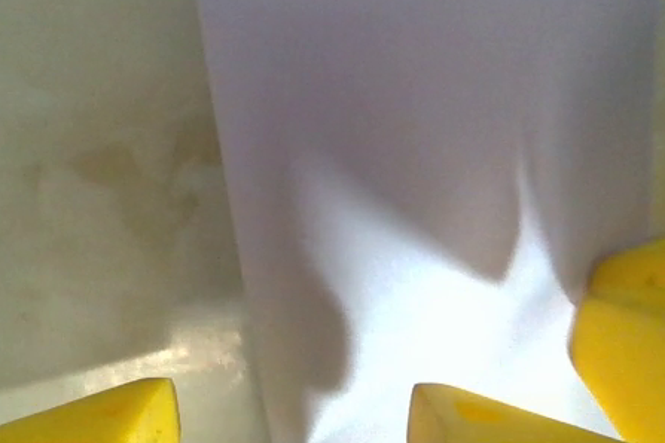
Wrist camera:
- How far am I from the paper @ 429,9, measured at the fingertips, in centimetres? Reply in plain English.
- The straight-line distance between the gripper tips and the paper @ 429,9 is 7.1 centimetres.
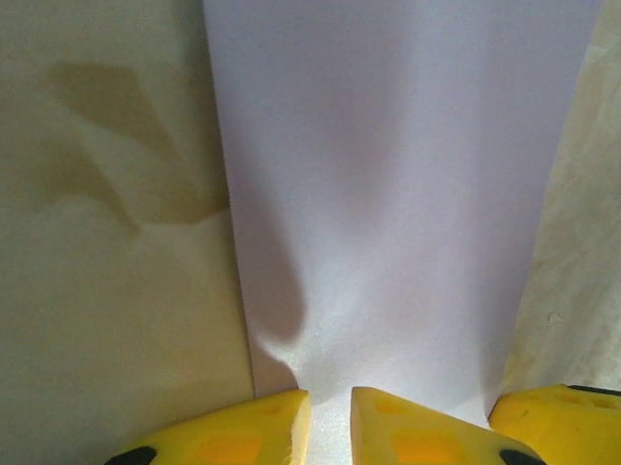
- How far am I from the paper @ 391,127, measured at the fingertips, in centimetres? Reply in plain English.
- The straight-line distance between the gripper tips and the paper @ 391,127 is 6.1 centimetres.
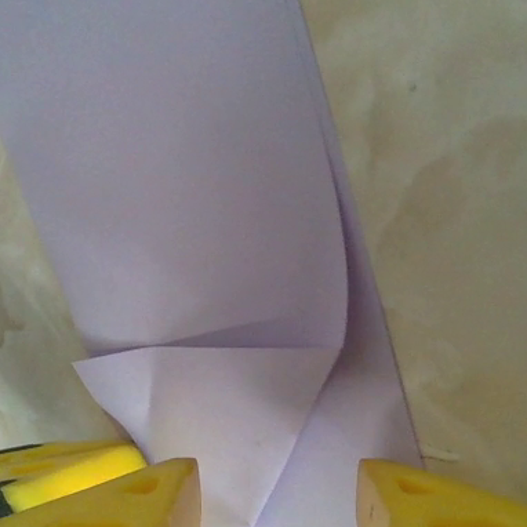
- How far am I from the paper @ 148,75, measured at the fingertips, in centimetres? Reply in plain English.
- The straight-line distance between the gripper tips and the paper @ 148,75 is 8.0 centimetres.
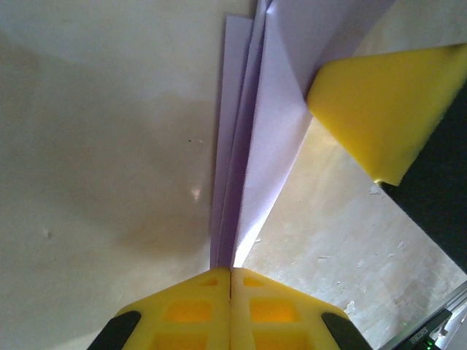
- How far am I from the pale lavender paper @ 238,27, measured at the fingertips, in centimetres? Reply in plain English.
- The straight-line distance between the gripper tips and the pale lavender paper @ 238,27 is 7.5 centimetres.
